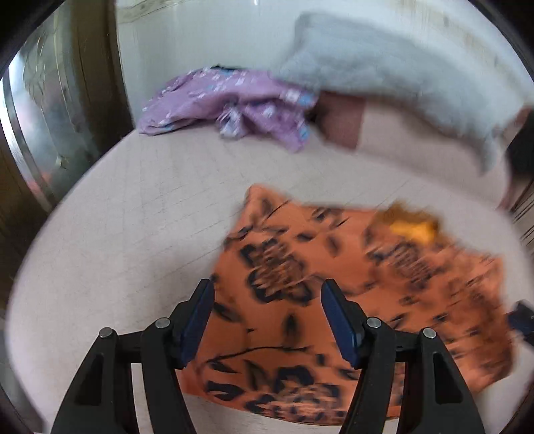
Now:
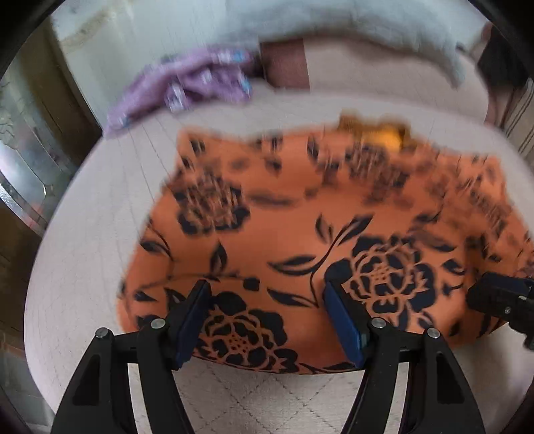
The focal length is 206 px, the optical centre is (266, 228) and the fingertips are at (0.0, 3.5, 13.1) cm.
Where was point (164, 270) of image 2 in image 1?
[240, 340]
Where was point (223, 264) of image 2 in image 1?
[294, 338]
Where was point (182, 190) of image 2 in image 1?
[247, 247]
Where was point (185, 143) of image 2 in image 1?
[256, 199]
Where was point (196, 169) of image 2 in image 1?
[262, 229]
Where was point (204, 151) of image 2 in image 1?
[270, 210]
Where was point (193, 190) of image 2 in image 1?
[258, 250]
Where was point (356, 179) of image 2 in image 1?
[395, 274]
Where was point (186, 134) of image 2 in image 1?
[259, 190]
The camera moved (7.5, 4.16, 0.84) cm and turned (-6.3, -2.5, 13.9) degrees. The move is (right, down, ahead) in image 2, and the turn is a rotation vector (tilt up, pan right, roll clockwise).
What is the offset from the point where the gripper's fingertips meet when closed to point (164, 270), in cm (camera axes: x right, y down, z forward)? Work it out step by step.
In image 1: (240, 340)
Lens distortion: too large to triangulate
Depth by eye ≈ 13.5 cm
Right of the camera ≈ -7.4 cm
Down from the camera ≈ 3.1 cm
Offset = (right, down, depth) - fingertips = (-7.4, 3.1, 13.5) - (0.0, 3.5, 13.1) = (-7.4, -0.4, 0.4) cm
Between the fingers? no
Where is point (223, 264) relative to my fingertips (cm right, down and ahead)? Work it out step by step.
In image 1: (294, 338)
Lens distortion: too large to triangulate
Depth by eye ≈ 13.7 cm
Right of the camera = (x - centre x) × depth / focal length = (223 - 266) × 13.7 / 206 = -2.9 cm
Down from the camera = (y - centre y) × depth / focal length = (264 - 228) × 13.7 / 206 = 2.4 cm
Offset = (right, down, depth) - fingertips = (-2.9, 2.4, 13.7) - (0.0, 3.5, 13.1) = (-2.9, -1.1, 0.6) cm
Between the fingers? maybe
